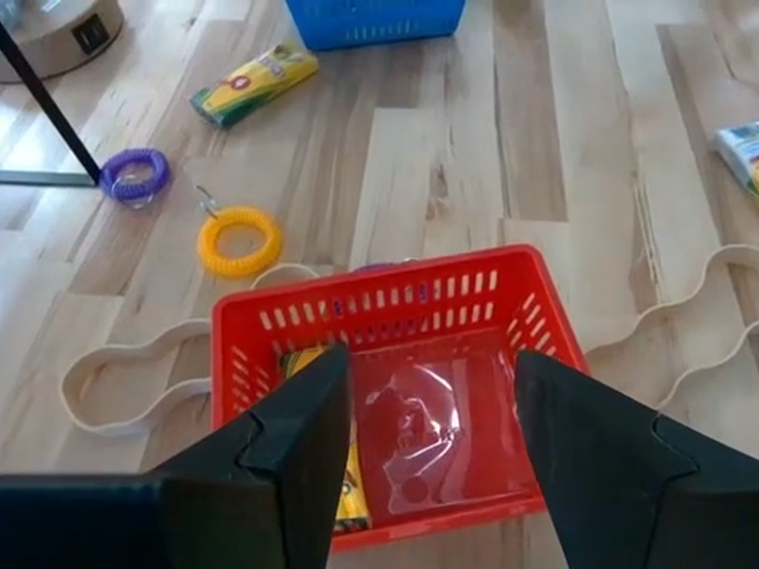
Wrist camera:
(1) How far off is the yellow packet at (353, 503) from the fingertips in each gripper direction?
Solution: The yellow packet at (353, 503) is 0.9 inches left, 3.6 inches down and 2.4 inches forward.
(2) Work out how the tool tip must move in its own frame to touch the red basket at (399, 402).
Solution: 0.2 inches left, 3.4 inches down and 5.0 inches forward in the gripper frame.
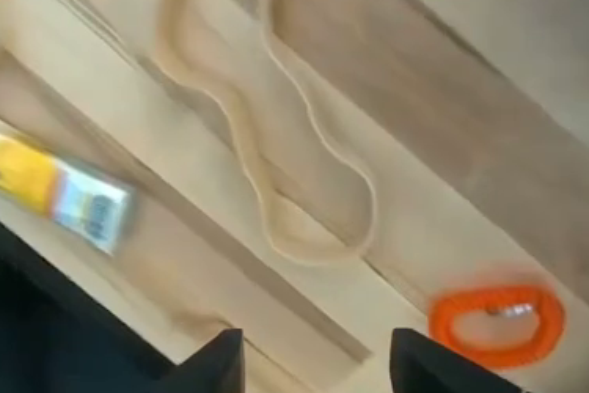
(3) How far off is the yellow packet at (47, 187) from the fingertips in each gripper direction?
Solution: The yellow packet at (47, 187) is 4.8 inches left, 0.1 inches up and 5.6 inches forward.
